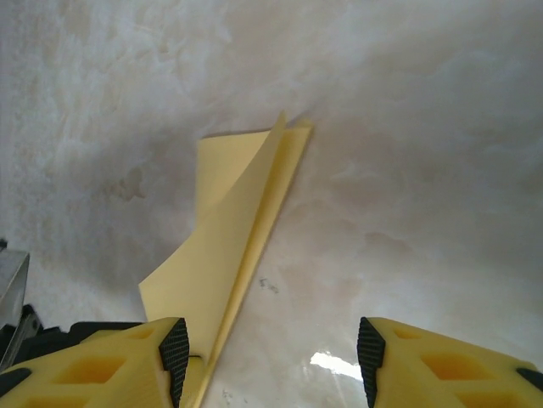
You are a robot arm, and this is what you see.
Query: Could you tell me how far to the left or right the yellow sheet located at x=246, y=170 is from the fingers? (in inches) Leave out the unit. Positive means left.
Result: 0.5
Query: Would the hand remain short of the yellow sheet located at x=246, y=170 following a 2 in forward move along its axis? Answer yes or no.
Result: yes
